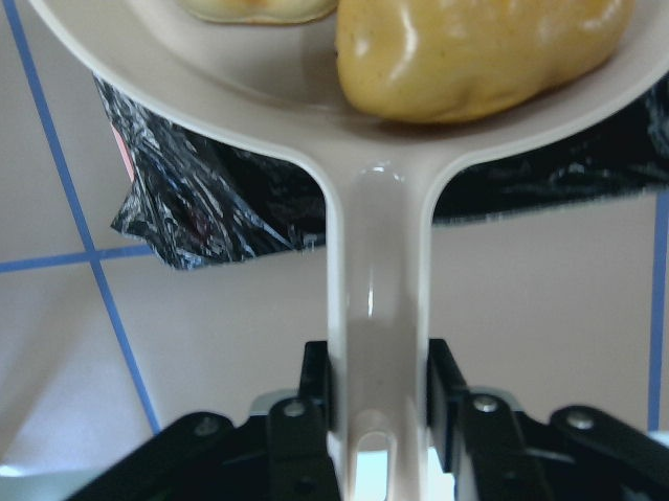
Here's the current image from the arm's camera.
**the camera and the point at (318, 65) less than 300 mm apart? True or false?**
true

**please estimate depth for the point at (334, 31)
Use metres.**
0.178 m

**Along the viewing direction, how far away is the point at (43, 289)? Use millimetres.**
463 mm

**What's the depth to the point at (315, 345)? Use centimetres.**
15.0 cm

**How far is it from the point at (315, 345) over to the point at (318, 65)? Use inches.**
4.0 in

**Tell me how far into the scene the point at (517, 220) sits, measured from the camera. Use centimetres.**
39.2 cm

